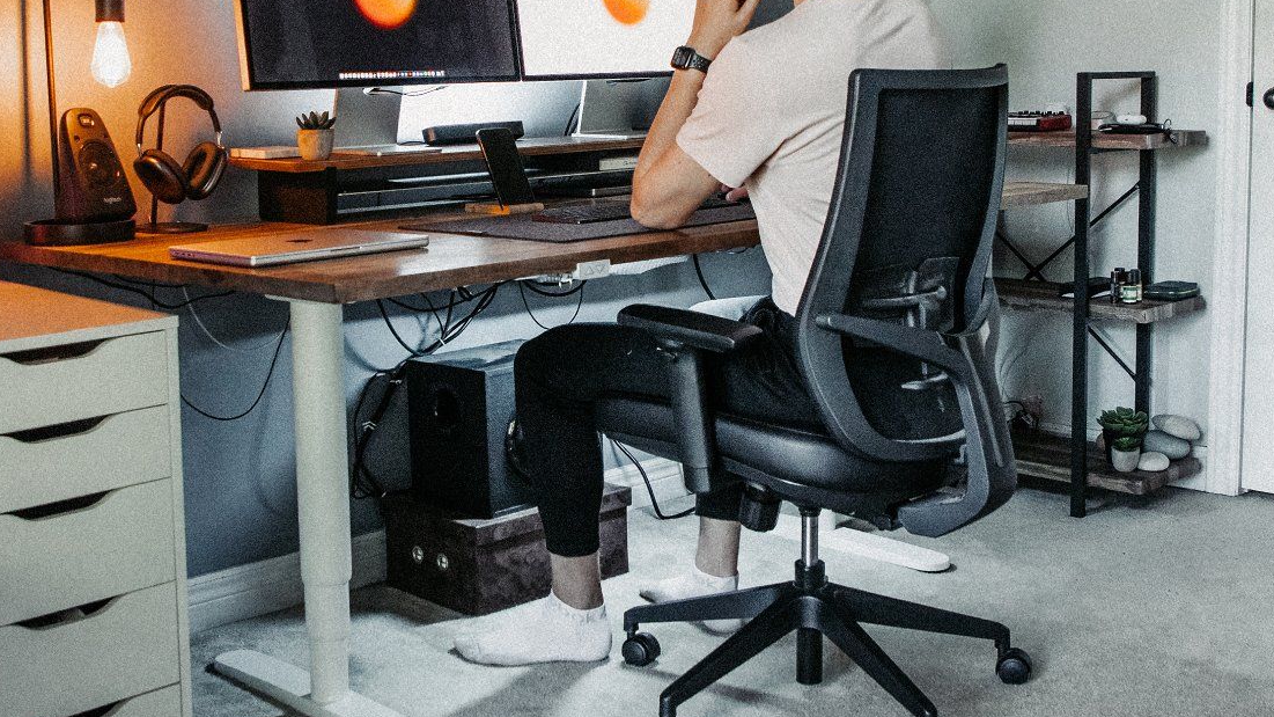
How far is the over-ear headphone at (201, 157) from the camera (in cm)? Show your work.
Edges: (177, 83), (177, 204)
Actual span across the line of sight ≈ 19.2 cm
Span in pixels = 204 - 83 = 121 px
Focal length ≈ 1620 px
Depth = focal length × actual span / span in pixels = 1620 × 19.2 / 121 = 257.1 cm
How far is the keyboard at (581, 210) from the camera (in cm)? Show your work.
Edges: (532, 217), (630, 205)
Actual span across the line of sight ≈ 16.0 cm
Span in pixels = √((630 - 532)² + (217 - 205)²) = 99 px
Depth = focal length × actual span / span in pixels = 1620 × 16.0 / 99 = 261.8 cm
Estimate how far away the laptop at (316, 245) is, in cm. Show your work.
Edges: (180, 260), (410, 232)
Actual span across the line of sight ≈ 33.0 cm
Span in pixels = √((410 - 180)² + (260 - 232)²) = 232 px
Depth = focal length × actual span / span in pixels = 1620 × 33.0 / 232 = 230.4 cm
